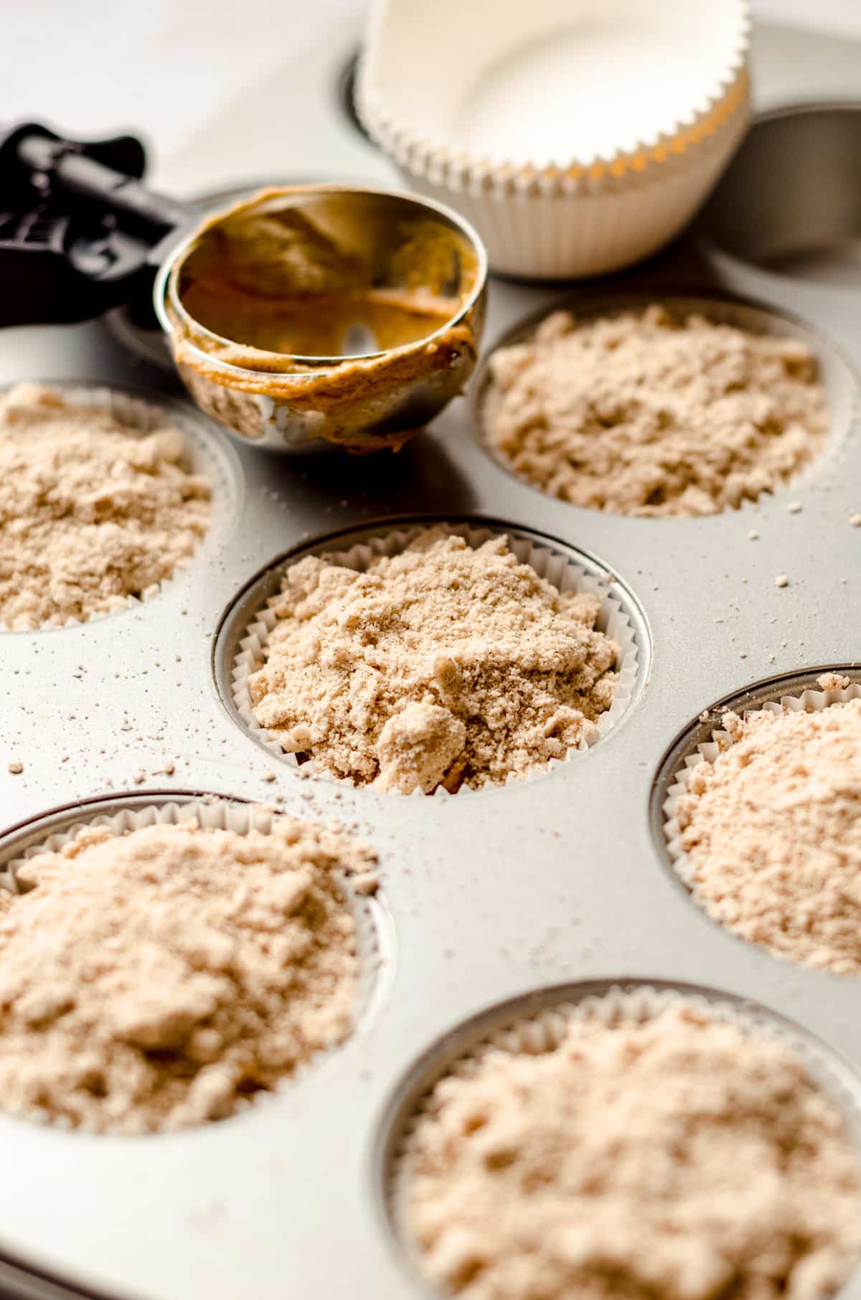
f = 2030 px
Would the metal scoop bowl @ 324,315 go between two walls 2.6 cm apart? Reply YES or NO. NO
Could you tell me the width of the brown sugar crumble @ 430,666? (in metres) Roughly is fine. 0.06 m
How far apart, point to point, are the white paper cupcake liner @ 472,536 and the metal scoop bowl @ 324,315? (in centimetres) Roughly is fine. 5 cm
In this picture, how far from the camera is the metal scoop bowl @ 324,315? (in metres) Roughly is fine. 0.37 m
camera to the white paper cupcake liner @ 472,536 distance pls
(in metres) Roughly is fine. 0.35 m
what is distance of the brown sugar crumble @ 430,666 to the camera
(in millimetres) 319 mm
